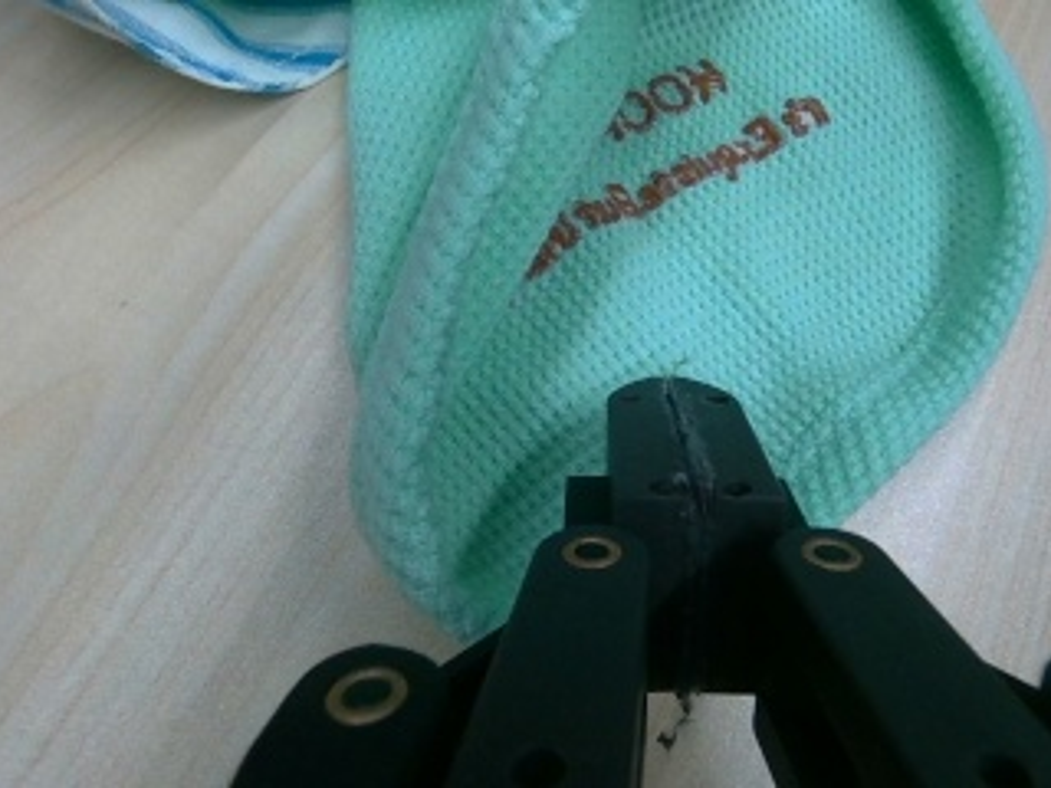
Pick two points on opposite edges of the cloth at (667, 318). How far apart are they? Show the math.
Real size ≈ 11.7 cm
Edge pixels: (349, 318), (1016, 318)
Apparent size = 1016 − 349 = 667 px
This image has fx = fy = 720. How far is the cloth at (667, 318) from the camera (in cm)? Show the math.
Distance = focal length × real size / apparent size = 720 × 11.7 / 667 = 12.6 cm
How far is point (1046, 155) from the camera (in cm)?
14.4
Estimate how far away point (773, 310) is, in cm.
12.6
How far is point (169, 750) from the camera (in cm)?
9.6
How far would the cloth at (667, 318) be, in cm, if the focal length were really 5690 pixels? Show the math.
Distance = focal length × real size / apparent size = 5690 × 11.7 / 667 = 99.8 cm
